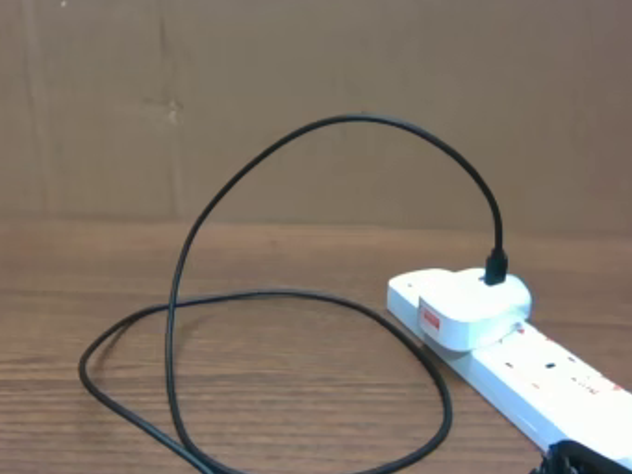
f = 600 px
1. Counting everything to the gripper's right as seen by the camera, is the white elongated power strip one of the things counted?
yes
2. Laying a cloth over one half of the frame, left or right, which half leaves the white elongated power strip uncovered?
left
